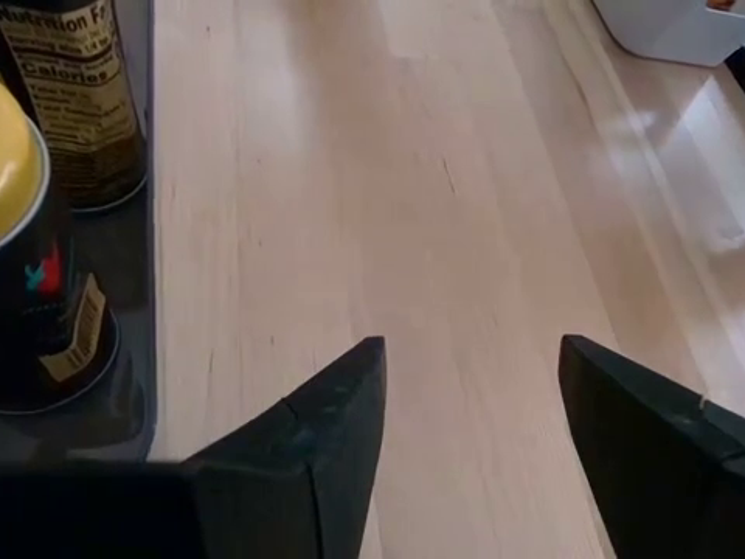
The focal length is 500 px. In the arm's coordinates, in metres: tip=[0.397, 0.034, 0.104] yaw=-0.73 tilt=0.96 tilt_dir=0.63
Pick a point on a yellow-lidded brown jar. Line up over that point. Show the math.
Yellow-lidded brown jar: at (20, 323)
Spot straight below the gripper: (370, 467)
Gap right in the picture ~ -0.100 m
Gap up in the picture ~ 0.011 m
Picture right, in the arm's axes = (cos(yaw), sin(yaw)) = (cos(-0.73), sin(-0.73)) = (0.745, -0.667)
Picture up, in the arm's axes = (-sin(yaw), cos(yaw)) = (0.667, 0.745)
Move = gap right * picture right + gap up * picture up = -0.100 * (0.745, -0.667) + 0.011 * (0.667, 0.745) = (-0.067, 0.075) m
New position = tip + move = (0.397, 0.034) + (-0.067, 0.075) = (0.330, 0.109) m
Distance to move = sqrt((-0.067)**2 + 0.075**2) = 0.101 m
Already lined up (within 0.02 m)? 0.101 >= 0.02, so no
